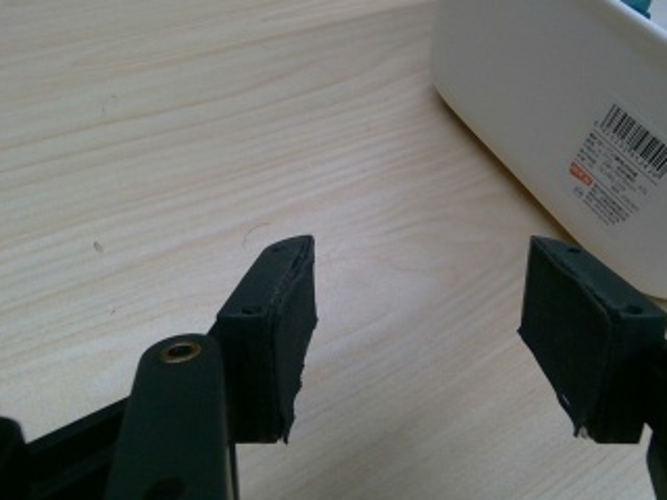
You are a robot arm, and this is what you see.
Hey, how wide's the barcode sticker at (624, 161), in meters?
0.026 meters wide.
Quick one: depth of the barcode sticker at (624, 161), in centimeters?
That's 13.7 centimeters.
